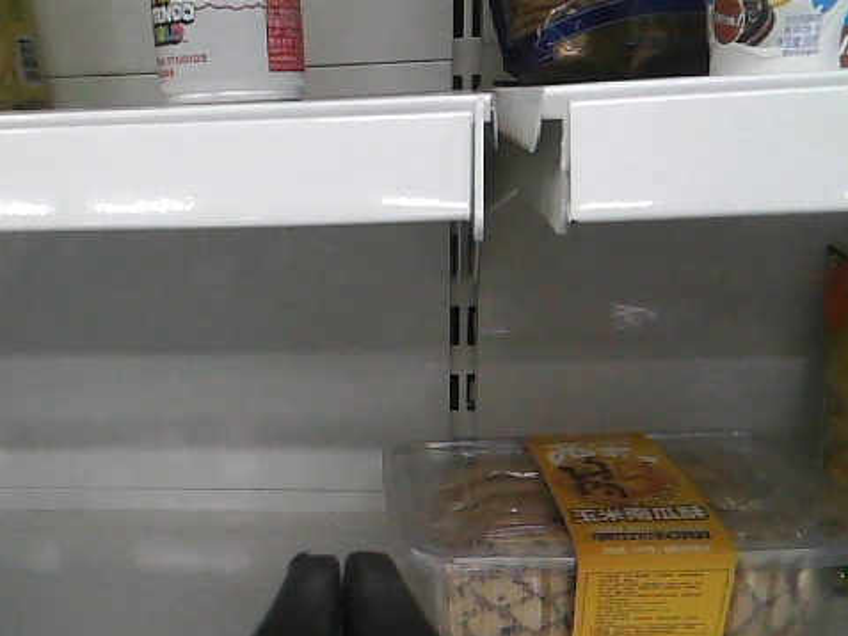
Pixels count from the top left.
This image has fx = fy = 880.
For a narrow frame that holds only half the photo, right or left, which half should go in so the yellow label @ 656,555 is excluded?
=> left
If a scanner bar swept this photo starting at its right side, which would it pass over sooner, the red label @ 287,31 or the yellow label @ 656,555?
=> the yellow label
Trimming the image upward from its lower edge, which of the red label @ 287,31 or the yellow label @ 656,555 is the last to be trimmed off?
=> the red label
